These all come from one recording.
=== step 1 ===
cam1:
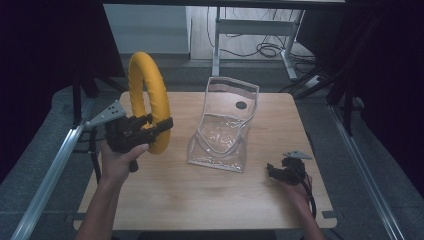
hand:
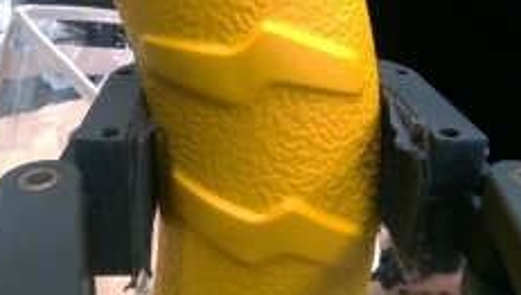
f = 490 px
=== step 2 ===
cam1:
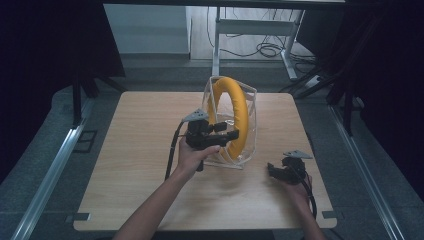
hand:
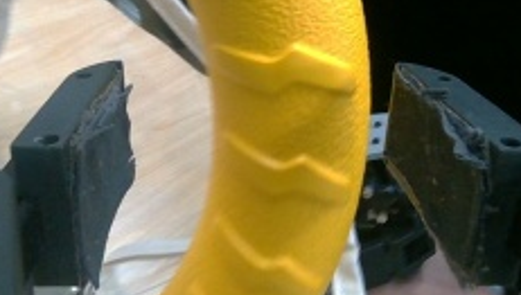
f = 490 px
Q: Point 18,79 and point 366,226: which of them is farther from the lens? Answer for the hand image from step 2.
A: Point 18,79
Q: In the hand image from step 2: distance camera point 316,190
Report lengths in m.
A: Around 0.113 meters
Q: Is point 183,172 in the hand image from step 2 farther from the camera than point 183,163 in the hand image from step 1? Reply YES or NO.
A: YES
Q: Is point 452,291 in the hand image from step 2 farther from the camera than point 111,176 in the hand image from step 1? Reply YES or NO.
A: YES
